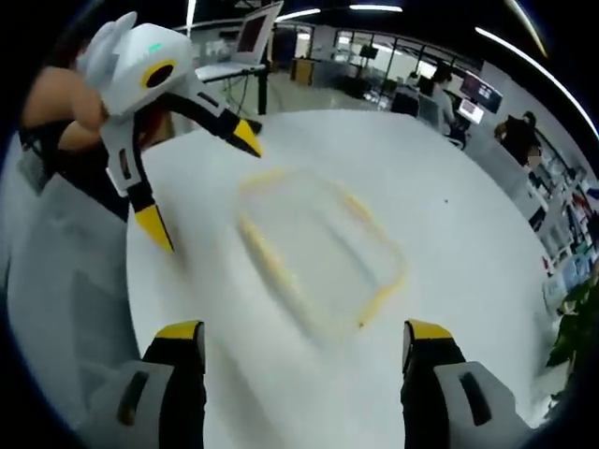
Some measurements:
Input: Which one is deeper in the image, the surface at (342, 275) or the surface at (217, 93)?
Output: surface at (342, 275)
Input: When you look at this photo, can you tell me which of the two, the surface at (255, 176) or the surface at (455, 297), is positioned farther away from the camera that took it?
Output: surface at (255, 176)
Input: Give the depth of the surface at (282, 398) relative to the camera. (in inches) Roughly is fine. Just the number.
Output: 5
